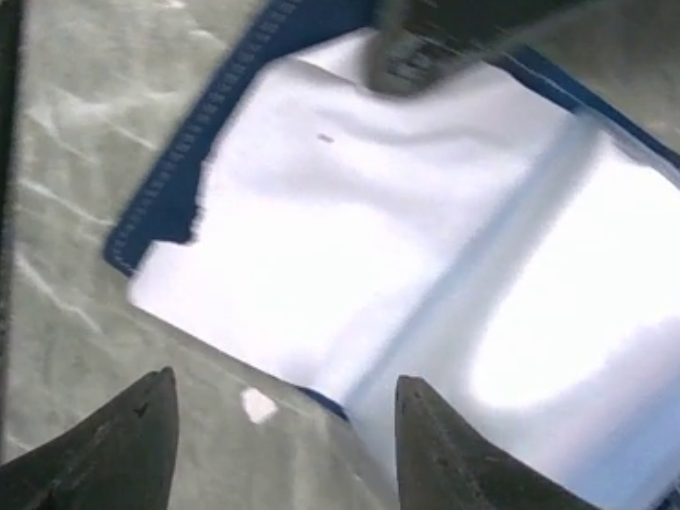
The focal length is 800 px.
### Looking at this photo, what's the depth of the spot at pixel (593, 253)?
18.8 cm

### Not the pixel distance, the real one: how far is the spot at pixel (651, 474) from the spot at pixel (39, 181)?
17.2 cm

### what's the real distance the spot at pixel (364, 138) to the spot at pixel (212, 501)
11.2 cm

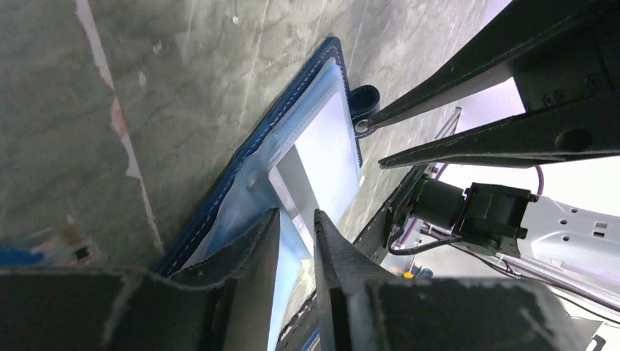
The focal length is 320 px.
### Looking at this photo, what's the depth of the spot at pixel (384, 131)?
26.8 cm

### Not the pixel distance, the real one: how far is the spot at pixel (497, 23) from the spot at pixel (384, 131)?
15.7 cm

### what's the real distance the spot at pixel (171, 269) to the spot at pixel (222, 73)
6.9 cm

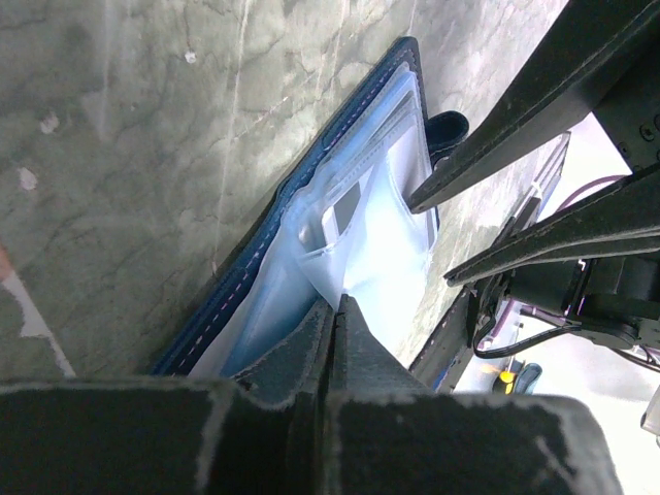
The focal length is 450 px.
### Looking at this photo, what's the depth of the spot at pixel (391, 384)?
7.6 cm

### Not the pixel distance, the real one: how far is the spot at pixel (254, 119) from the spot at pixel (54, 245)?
5.0 cm

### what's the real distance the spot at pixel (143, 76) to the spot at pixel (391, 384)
6.9 cm

